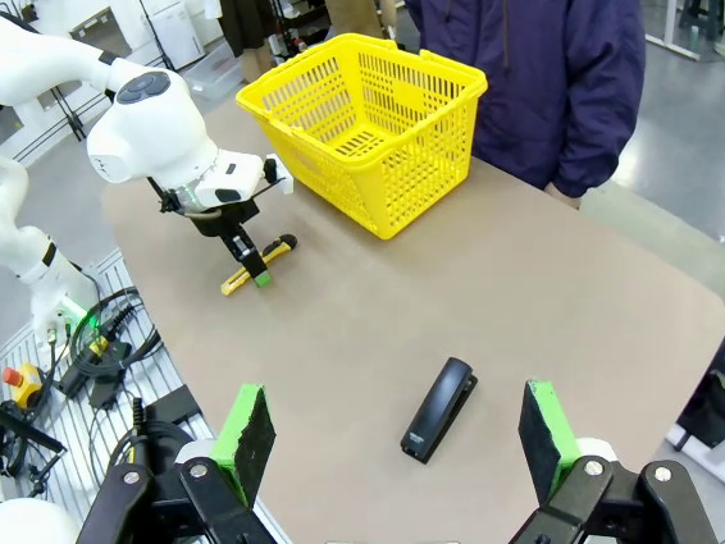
What's the end-to-end length of the stapler?
11.8 centimeters

